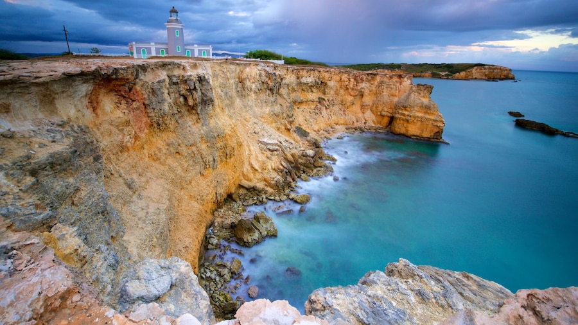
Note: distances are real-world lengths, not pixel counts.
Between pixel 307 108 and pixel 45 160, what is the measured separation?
102 feet

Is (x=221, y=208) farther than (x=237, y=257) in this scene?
Yes

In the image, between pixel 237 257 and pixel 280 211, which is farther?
pixel 280 211

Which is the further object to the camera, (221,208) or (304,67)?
(304,67)

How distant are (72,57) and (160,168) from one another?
36.4ft

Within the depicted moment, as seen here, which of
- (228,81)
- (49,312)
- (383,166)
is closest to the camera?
(49,312)

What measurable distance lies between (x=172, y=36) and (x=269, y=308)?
30535 millimetres

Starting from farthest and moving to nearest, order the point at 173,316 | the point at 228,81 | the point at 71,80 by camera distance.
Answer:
the point at 228,81 > the point at 71,80 > the point at 173,316

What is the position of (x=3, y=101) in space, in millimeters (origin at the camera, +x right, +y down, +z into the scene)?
(-7774, -1653, 7430)

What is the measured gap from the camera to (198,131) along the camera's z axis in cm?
1586

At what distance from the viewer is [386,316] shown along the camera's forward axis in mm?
7211

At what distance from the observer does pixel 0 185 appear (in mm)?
6164

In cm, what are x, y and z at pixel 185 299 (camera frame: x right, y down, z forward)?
(-258, 340, 677)

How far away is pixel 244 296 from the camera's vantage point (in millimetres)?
12711

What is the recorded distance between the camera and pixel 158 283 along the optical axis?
22.7 ft

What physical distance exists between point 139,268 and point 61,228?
211 centimetres

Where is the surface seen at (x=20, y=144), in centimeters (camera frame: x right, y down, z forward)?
(-702, -46, 714)

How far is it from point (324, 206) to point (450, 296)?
12579 millimetres

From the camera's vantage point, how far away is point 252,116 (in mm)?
23578

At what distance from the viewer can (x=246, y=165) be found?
792 inches

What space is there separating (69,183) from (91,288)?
357 cm

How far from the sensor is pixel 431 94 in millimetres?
71938

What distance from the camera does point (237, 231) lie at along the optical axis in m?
16.0
